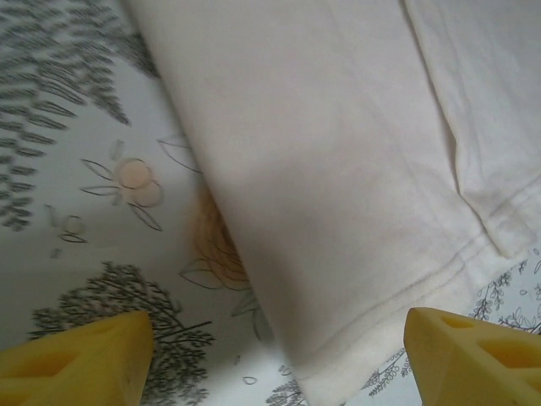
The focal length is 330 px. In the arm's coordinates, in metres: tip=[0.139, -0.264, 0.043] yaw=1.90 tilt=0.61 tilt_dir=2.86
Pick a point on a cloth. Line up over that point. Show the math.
Cloth: at (305, 101)
Where the gripper would land: (248, 299)
Offset right in the image: about 0.023 m
Offset up in the image: about 0.076 m
Image right, in the arm's axes = (cos(yaw), sin(yaw)) = (cos(1.90), sin(1.90)) = (-0.323, 0.946)
Image up, in the arm's axes = (-sin(yaw), cos(yaw)) = (-0.946, -0.323)
Move = offset right * image right + offset up * image up = 0.023 * (-0.323, 0.946) + 0.076 * (-0.946, -0.323) = (-0.079, -0.003) m
New position = tip + move = (0.139, -0.264) + (-0.079, -0.003) = (0.060, -0.267) m
Distance to move = sqrt((-0.079)^2 + (-0.003)^2) = 0.079 m
Lined up before the move (within 0.02 m)? 0.079 >= 0.02, so no
